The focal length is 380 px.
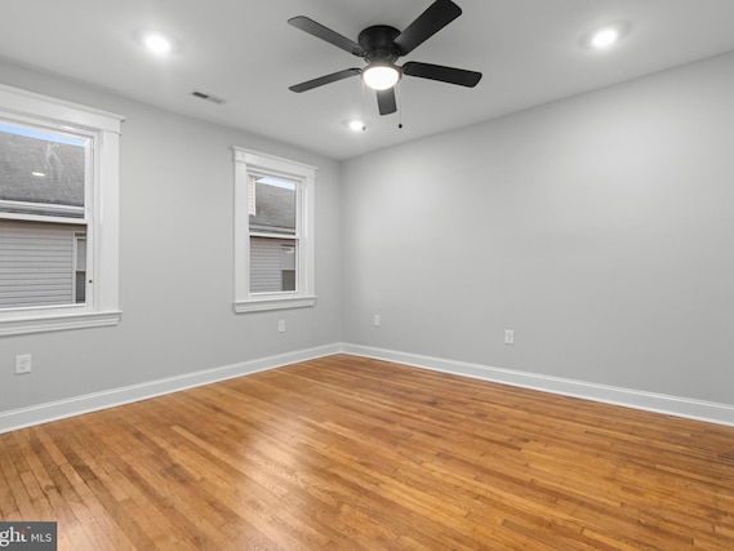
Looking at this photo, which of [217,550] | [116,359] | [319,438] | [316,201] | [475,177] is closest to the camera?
[217,550]

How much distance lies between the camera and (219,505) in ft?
6.00

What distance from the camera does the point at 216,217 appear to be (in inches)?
157

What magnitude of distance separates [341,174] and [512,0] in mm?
3420

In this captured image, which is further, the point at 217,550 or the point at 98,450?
the point at 98,450

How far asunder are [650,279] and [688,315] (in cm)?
36

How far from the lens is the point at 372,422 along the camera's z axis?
2809 millimetres

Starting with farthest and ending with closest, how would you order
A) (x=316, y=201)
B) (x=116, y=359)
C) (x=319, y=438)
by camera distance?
(x=316, y=201) → (x=116, y=359) → (x=319, y=438)

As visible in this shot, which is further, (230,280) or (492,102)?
(230,280)

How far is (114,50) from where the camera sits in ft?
8.79

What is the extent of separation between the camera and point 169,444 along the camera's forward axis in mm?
2496

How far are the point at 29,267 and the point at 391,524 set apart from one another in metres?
3.26

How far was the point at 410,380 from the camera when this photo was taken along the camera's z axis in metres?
3.91

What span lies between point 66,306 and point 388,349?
324 cm

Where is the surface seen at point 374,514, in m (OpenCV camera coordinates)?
(0.04, 1.10, 1.73)

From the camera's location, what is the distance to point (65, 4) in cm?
224

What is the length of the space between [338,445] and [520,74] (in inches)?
122

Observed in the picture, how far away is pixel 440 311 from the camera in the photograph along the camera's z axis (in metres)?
4.27

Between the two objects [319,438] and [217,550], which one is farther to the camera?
[319,438]

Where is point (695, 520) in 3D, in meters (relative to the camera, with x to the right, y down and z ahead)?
(1.48, 1.10, 1.63)

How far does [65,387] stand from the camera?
9.98ft

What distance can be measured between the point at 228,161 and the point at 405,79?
2.13 m

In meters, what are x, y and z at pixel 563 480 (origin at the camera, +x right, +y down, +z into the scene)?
(1.05, 1.10, 1.97)
